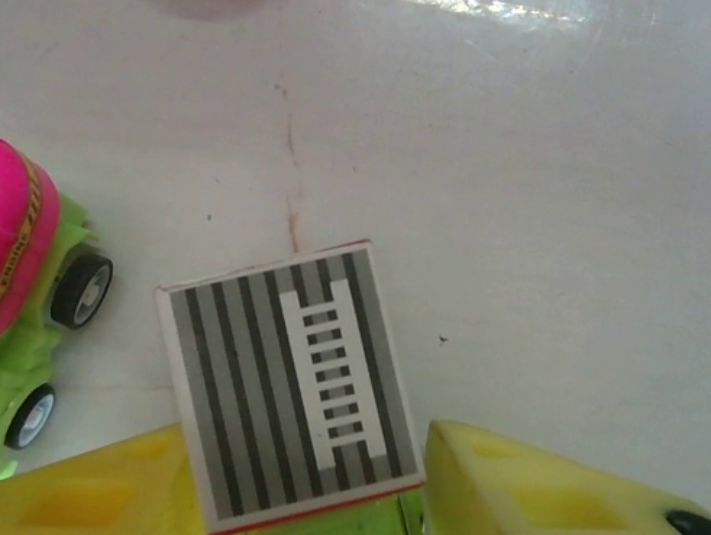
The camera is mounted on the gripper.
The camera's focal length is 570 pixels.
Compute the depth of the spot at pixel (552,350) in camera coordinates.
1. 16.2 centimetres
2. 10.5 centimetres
2.

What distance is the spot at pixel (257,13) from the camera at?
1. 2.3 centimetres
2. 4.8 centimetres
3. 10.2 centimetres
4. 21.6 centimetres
3.

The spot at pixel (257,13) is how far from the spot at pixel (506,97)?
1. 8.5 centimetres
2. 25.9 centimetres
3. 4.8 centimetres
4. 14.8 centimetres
3.

